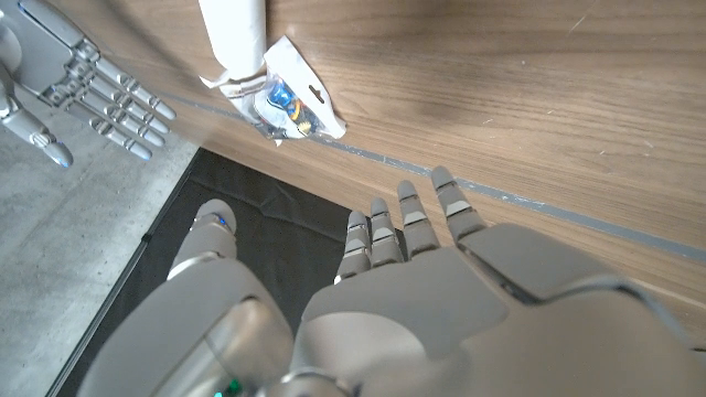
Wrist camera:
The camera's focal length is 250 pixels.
* **the surface at <276, 82> depth estimate:** 25 cm
* **the surface at <487, 218> depth estimate:** 34 cm
* **the surface at <392, 21> depth estimate:** 18 cm
* **the surface at <302, 300> depth estimate:** 56 cm
